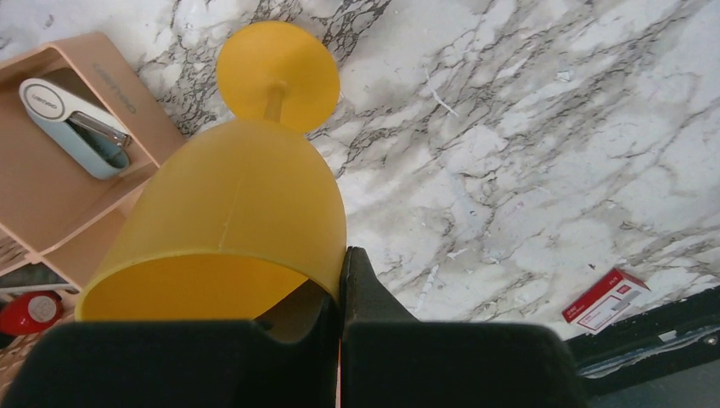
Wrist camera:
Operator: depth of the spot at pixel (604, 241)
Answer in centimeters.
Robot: Approx. 31.7 cm
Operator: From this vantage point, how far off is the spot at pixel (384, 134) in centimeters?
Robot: Approx. 26.0 cm
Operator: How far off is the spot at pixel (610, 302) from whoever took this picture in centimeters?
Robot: Approx. 33.7 cm
